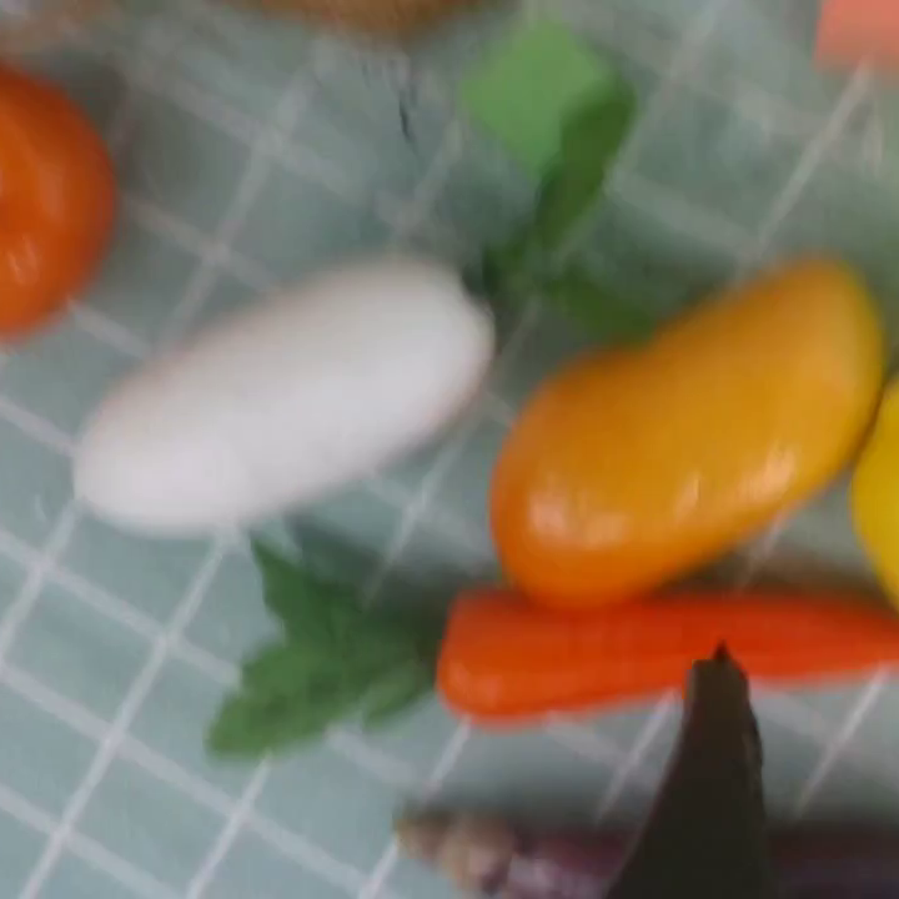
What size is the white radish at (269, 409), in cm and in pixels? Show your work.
True size ≈ 12.1 cm
Edges: (83, 502), (480, 304)
Size in the image = √((480 - 83)² + (502 - 304)²) = 444 px
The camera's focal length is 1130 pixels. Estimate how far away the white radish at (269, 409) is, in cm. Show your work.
Depth = focal length × true size / size in the image = 1130 × 12.1 / 444 = 30.8 cm
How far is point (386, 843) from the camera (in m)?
0.352
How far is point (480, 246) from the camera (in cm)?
34.1
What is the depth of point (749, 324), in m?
0.285
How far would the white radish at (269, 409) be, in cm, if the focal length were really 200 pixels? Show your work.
Depth = focal length × true size / size in the image = 200 × 12.1 / 444 = 5.5 cm
